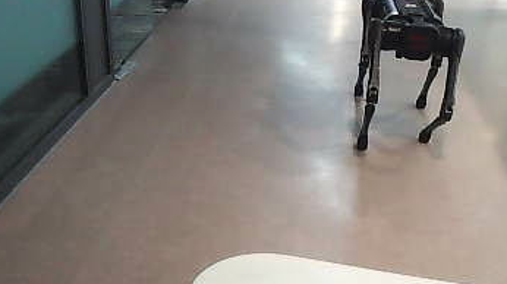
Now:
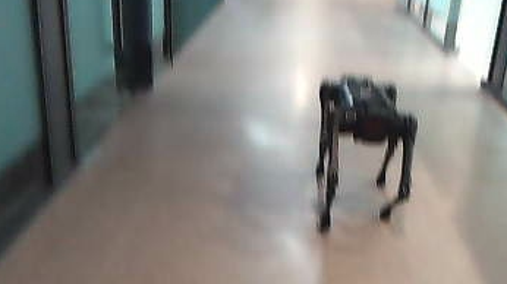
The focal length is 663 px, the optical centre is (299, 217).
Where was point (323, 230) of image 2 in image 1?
[359, 150]
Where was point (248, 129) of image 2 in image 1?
[285, 47]
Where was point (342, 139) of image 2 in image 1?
[383, 56]
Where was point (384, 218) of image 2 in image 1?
[423, 141]
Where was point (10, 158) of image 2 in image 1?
[46, 65]
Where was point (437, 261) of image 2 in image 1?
[476, 185]
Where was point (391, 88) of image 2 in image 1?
[439, 2]
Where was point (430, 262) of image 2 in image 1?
[469, 186]
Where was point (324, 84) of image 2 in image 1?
out of view
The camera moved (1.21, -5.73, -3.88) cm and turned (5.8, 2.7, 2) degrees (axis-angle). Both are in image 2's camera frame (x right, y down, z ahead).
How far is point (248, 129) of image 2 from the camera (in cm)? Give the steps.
Same point in image 1: (285, 47)
Lens distortion: small
Without the rotation = (285, 47) rotated by (-5.8, -2.7, -2) degrees = (250, 118)
Parallax in y = 118 - 129 = -11 px
Pixels from centre = 118 - 217 = -99 px
Depth = (focal length * move down - pixels from centre * move ahead) / parallax = (663 * (-5.73) - (-99) * (-3.88)) / (-11) = (-3798.99 - 384.12) / (-11) = -4183.11 / (-11) = 380.3 cm
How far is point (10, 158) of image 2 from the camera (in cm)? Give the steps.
Same point in image 1: (46, 65)
Lens distortion: small
Without the rotation = (46, 65) rotated by (-5.8, -2.7, -2) degrees = (10, 141)
Parallax in y = 141 - 158 = -17 px
Pixels from centre = 141 - 217 = -76 px
Depth = (focal length * move down - pixels from centre * move ahead) / parallax = (663 * (-5.73) - (-76) * (-3.88)) / (-17) = (-3798.99 - 294.88) / (-17) = -4093.87 / (-17) = 240.8 cm
